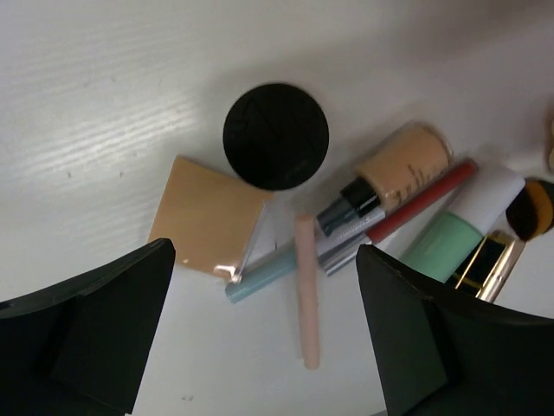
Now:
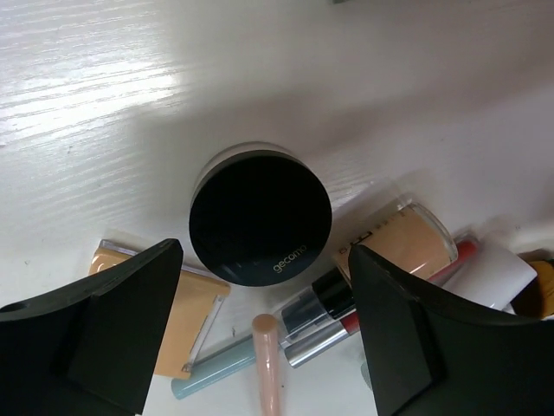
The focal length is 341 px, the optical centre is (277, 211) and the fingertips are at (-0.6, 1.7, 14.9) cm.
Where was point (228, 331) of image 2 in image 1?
[271, 242]
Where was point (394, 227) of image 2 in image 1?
[405, 144]
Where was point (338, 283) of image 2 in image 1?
[365, 187]
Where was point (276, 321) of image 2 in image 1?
[313, 220]
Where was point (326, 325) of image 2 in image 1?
[356, 231]
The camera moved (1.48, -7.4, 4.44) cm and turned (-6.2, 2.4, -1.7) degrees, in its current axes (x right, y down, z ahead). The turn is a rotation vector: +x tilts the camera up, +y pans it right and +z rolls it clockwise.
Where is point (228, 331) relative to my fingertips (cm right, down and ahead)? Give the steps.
Match in image 1: (271, 242)
Lens distortion: small
Corrected for the turn = (271, 242) rotated by (6.2, -2.4, 1.7) degrees = (256, 205)
Shift in y = 205 − 331 = -126 px
Pixels from centre = 205 − 211 = -6 px
Depth = (focal length × move down − pixels from centre × move ahead) / shift = (341 × (-7.4) − (-6) × 4.44) / (-126) = (-2523.4 − (-26.64)) / (-126) = -2496.76 / (-126) = 19.8 cm
Right of the camera = (x − centre x) × depth / focal length = (228 − 277) × 19.8 / 341 = -2.8 cm
Down from the camera = (y − centre y) × depth / focal length = (331 − 211) × 19.8 / 341 = 7.0 cm
Offset = (right, down, depth) − fingertips = (-2.8, 7.0, 19.8) − (-0.6, 1.7, 14.9) = (-2.2, 5.3, 4.9) cm
Between the fingers? no
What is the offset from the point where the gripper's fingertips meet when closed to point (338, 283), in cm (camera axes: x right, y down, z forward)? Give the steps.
Match in image 1: (365, 187)
Lens distortion: small
Corrected for the turn = (365, 187) rotated by (6.2, -2.4, 1.7) degrees = (352, 152)
Shift in y = 152 − 283 = -131 px
Pixels from centre = 152 − 211 = -59 px
Depth = (focal length × move down − pixels from centre × move ahead) / shift = (341 × (-7.4) − (-59) × 4.44) / (-131) = (-2523.4 − (-261.96)) / (-131) = -2261.44 / (-131) = 17.3 cm
Right of the camera = (x − centre x) × depth / focal length = (338 − 277) × 17.3 / 341 = 3.1 cm
Down from the camera = (y − centre y) × depth / focal length = (283 − 211) × 17.3 / 341 = 3.7 cm
Offset = (right, down, depth) − fingertips = (3.1, 3.7, 17.3) − (-0.6, 1.7, 14.9) = (3.7, 2.0, 2.4) cm
Between the fingers? no
